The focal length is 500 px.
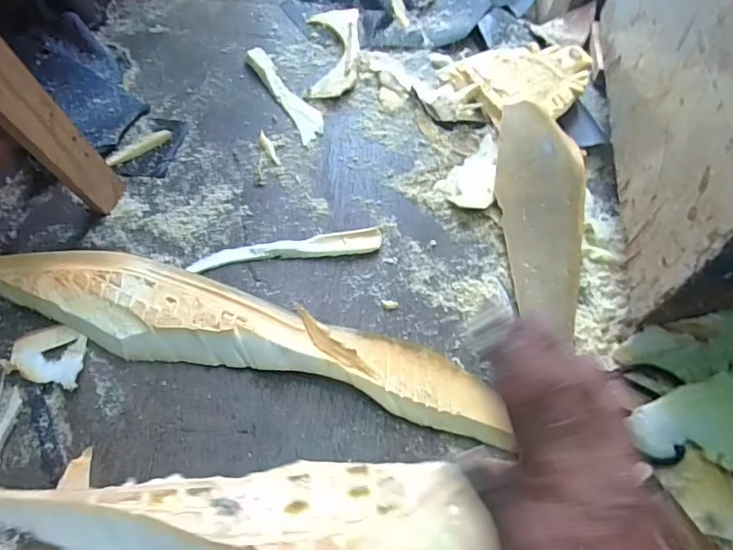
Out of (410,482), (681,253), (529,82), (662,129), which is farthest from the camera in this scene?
(529,82)

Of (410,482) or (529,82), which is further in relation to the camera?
(529,82)

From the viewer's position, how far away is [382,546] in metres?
0.287

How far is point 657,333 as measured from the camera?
23.33 inches

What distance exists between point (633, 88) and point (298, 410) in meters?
0.604

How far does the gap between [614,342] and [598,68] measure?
46.6cm

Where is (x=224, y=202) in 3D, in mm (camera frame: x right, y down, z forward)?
(-207, -104, 707)

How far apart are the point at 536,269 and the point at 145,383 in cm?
50.5

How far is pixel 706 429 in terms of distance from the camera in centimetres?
57.7

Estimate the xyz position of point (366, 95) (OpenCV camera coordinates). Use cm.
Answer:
(-0.3, -28.9, 81.9)

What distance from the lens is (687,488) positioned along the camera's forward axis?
1.849ft

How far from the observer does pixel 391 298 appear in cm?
65.3

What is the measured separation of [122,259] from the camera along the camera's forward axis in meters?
0.635

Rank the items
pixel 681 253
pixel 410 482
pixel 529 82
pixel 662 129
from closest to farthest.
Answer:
pixel 410 482
pixel 681 253
pixel 662 129
pixel 529 82

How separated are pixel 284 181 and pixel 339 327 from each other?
0.841ft

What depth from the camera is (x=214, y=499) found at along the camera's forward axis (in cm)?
28.6

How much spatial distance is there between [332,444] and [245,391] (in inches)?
4.61

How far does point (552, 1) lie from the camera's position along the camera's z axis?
107.7cm

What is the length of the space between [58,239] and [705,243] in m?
0.749

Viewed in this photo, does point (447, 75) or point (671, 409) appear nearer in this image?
point (671, 409)

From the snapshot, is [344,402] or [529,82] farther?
[529,82]

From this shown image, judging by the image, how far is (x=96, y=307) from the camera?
0.583 m

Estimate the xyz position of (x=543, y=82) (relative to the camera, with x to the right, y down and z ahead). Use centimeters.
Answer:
(25.8, -28.6, 79.3)
